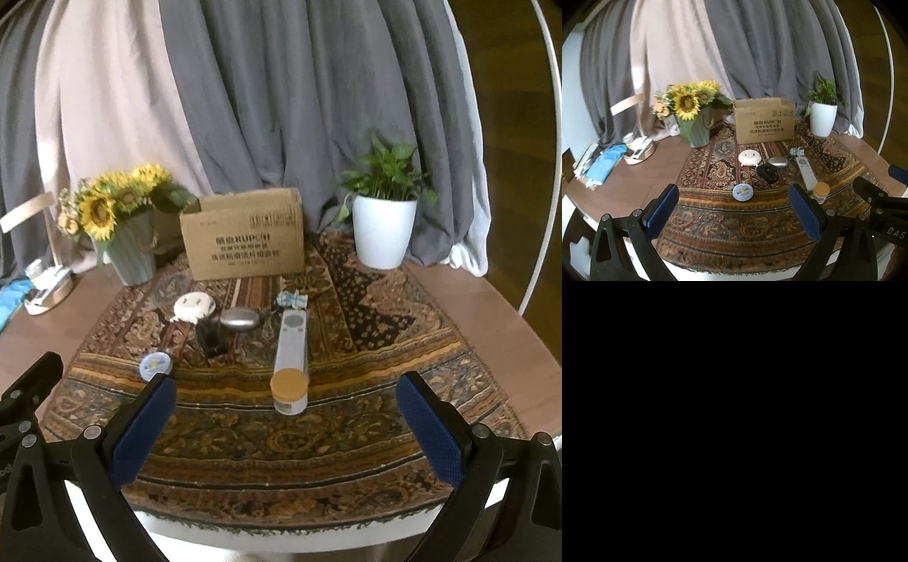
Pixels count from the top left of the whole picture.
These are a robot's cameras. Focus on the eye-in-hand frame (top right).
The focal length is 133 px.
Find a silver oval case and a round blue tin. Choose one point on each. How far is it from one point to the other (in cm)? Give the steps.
Silver oval case: pixel (777, 162), depth ≈ 36.6 cm
Round blue tin: pixel (742, 192), depth ≈ 29.6 cm
Gap in the image plane ≈ 12.2 cm
Depth gap = 36.6 − 29.6 = 7.0 cm
Total distance = √(gap in the image plane² + depth gap²) = √(12.2² + 7.0²) = 14.1 cm
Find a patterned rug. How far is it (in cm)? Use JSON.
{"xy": [735, 227], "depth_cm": 23.7}
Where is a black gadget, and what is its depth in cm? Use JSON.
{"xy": [767, 172], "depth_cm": 34.1}
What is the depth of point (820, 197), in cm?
23.2
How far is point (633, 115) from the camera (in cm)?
64.1
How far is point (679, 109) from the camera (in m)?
0.39
